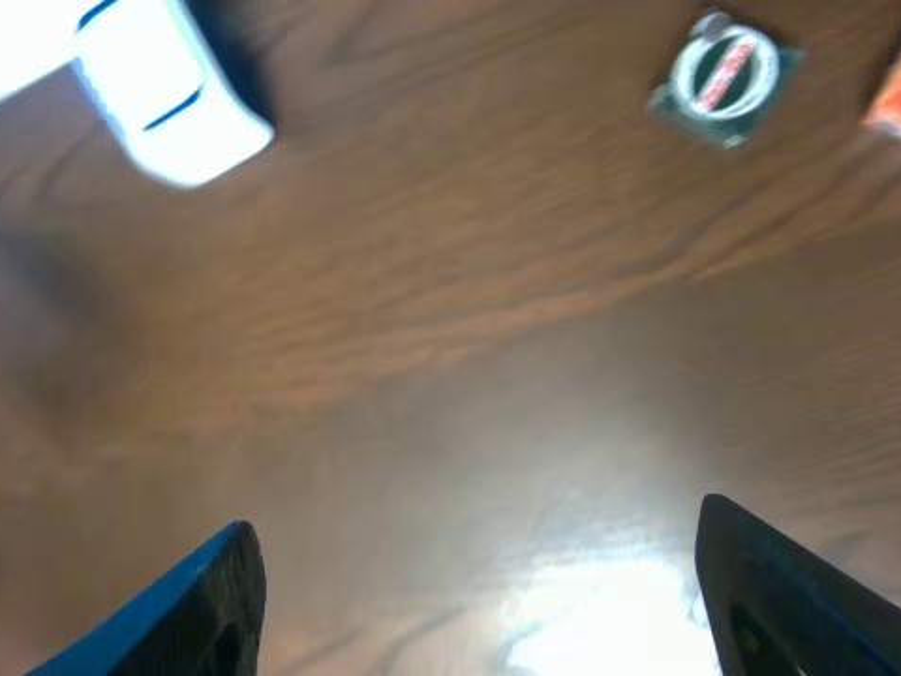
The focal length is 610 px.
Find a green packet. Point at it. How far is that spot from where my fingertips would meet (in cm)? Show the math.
Where the fingertips would meet: at (460, 559), depth ≈ 9.5 cm
Green packet: at (716, 94), depth ≈ 37.2 cm
Forward = object depth - fingertip depth = 37.2 - 9.5 = 27.7 cm
Right of the fingertips ≈ 15.7 cm
Down from the fingertips ≈ -18.3 cm
Distance = sqrt(forward^2 + right^2 + down^2) = sqrt(27.7^2 + 15.7^2 + (-18.3)^2) = 36.7 cm
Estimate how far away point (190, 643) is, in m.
0.070
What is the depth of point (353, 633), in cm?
47.8
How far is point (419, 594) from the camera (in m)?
0.461
